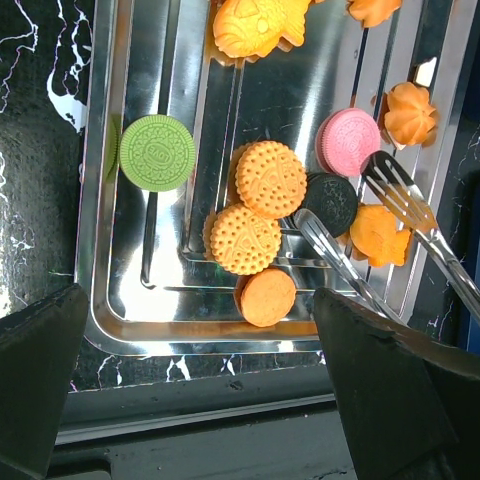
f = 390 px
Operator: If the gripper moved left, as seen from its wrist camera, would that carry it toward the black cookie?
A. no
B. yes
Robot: A
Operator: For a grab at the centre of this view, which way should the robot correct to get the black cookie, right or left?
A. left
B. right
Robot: B
